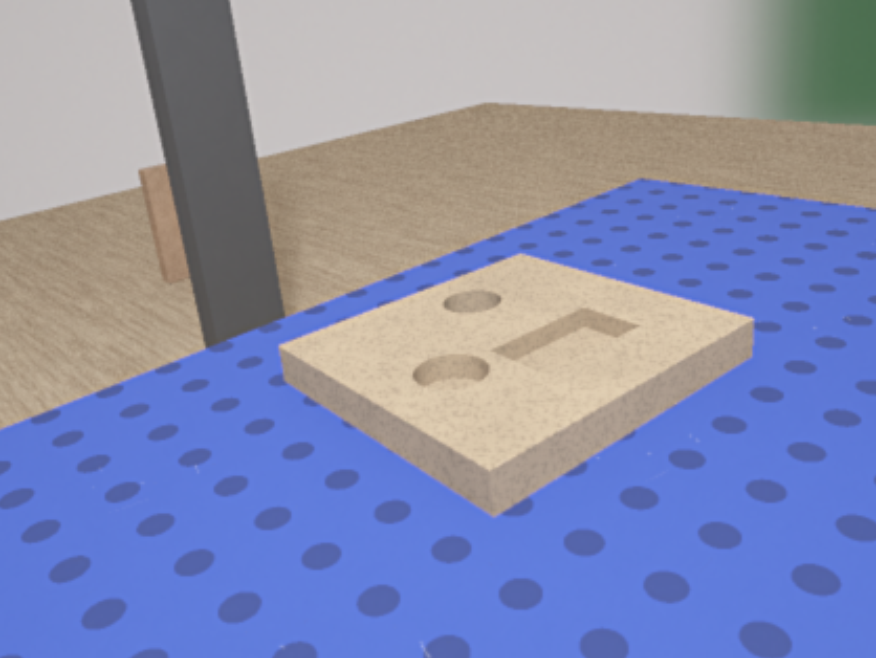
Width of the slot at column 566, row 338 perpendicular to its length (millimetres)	38 millimeters
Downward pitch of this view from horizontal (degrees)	24 degrees
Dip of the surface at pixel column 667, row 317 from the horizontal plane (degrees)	0 degrees
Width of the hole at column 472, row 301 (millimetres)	34 millimeters
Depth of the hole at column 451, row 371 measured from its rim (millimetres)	13 millimeters
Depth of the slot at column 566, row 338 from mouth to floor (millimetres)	12 millimeters
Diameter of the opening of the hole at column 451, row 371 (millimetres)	37 millimeters
